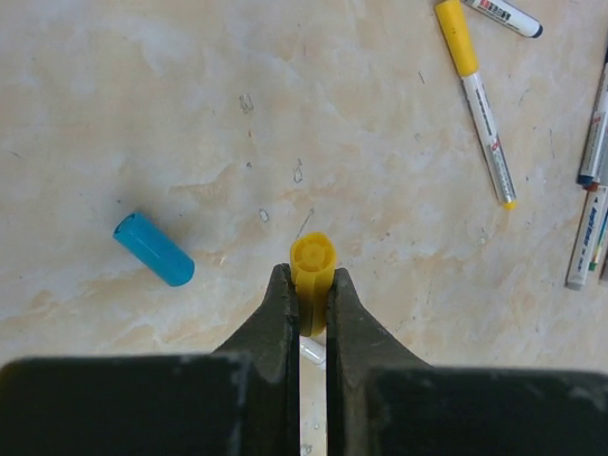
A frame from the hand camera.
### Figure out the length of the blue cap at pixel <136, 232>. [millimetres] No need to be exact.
Estimated 32 millimetres.

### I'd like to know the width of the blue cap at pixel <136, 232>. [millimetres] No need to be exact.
It measures about 12 millimetres.

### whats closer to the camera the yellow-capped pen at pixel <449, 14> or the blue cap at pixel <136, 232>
That would be the blue cap.

